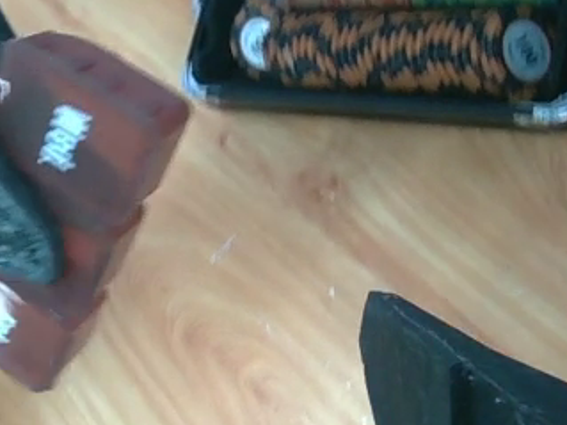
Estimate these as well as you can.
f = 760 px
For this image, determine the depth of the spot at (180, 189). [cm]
Approximately 46.0 centimetres.

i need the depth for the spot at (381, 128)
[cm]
Approximately 41.2 centimetres.

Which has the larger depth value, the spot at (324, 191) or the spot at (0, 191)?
The spot at (324, 191).

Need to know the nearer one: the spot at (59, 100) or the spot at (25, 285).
The spot at (59, 100).

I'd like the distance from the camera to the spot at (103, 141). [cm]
Approximately 15.0 centimetres.

